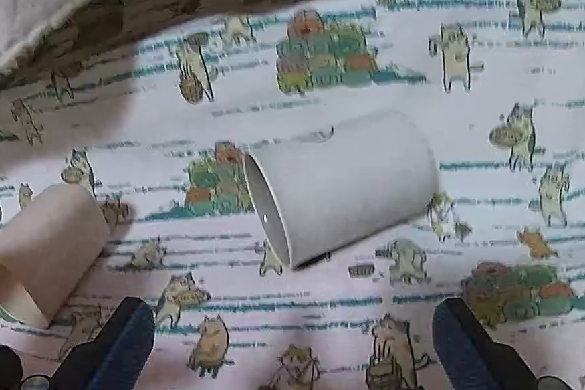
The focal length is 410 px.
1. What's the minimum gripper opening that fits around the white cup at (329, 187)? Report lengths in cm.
Maybe 7.4 centimetres.
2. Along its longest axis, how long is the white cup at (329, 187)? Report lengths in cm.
About 13.3 centimetres.
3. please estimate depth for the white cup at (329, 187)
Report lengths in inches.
Maybe 9.3 inches.
